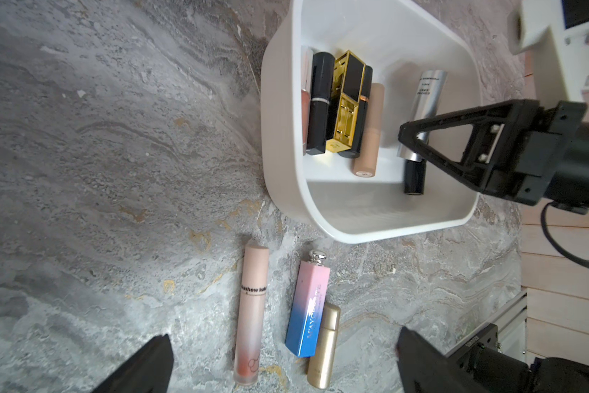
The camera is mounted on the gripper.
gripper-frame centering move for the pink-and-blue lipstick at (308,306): 2.0 cm to the right, 6.5 cm down
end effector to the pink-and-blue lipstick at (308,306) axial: 7.6 cm
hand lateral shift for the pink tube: 2.3 cm to the left
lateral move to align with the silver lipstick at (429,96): 14.1 cm to the right
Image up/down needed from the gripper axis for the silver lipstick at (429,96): Up
